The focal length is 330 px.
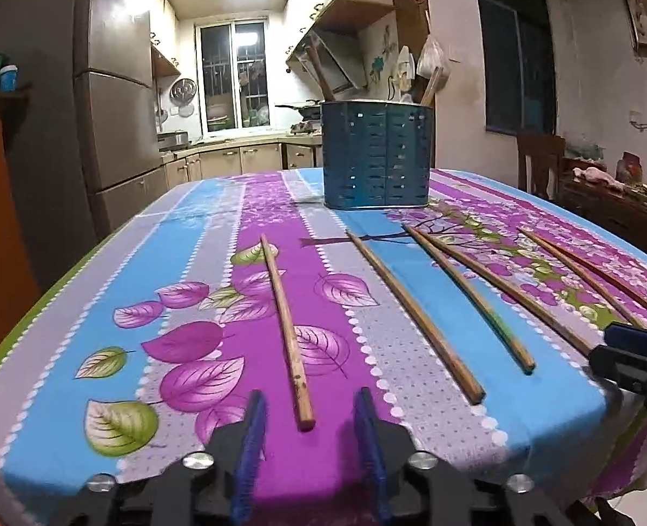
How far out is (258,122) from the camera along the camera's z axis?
346.8 cm

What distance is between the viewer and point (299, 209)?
1.435 feet

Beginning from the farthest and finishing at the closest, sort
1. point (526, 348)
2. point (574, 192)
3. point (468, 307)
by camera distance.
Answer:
point (574, 192) > point (468, 307) > point (526, 348)

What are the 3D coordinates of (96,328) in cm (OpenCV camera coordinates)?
(-15.8, 4.1, 19.0)

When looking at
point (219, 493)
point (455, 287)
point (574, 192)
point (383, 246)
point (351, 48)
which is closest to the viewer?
point (219, 493)

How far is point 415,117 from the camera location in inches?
15.45

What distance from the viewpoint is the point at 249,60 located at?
3177 millimetres

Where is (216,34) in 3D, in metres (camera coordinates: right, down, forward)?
(-1.123, -2.593, 2.924)

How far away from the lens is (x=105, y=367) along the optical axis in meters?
0.155

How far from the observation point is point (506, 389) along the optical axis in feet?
0.444

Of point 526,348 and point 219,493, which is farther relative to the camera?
point 526,348

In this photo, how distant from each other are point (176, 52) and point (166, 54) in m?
0.697

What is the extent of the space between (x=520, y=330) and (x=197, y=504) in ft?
0.645

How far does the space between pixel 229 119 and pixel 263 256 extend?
141.76 inches

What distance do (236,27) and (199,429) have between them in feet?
13.288

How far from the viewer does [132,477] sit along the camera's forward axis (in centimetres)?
9.3

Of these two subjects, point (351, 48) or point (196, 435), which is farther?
point (351, 48)

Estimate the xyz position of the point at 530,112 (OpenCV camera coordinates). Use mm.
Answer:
(1411, -1088, 1801)

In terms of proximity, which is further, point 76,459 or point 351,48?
point 351,48

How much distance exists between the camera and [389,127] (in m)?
0.394

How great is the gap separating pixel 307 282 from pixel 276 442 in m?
0.138

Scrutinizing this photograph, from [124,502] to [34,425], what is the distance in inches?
4.55

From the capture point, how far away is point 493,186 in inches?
26.15
